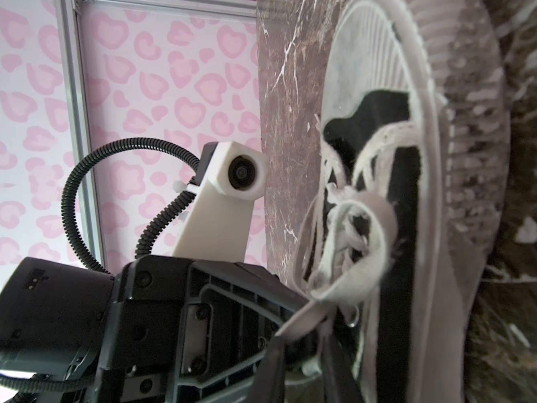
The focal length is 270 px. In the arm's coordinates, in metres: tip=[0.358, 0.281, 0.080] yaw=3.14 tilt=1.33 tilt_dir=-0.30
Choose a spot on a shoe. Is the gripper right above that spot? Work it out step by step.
Shoe: at (414, 125)
Going straight down, the gripper lands at: (302, 351)
Gap right in the image: about 0.009 m
Gap up in the image: about 0.072 m
Image right, in the arm's axes = (cos(yaw), sin(yaw)) = (cos(3.14), sin(3.14)) = (-1.000, 0.002)
Image up, in the arm's axes = (-sin(yaw), cos(yaw)) = (-0.002, -1.000)
Move = gap right * image right + gap up * image up = 0.009 * (-1.000, 0.002) + 0.072 * (-0.002, -1.000) = (-0.009, -0.072) m
Target = tip + move = (0.358, 0.281) + (-0.009, -0.072) = (0.349, 0.209) m
Distance to move = sqrt((-0.009)^2 + (-0.072)^2) = 0.073 m
Lined up (within 0.02 m)? 0.073 >= 0.02, so no
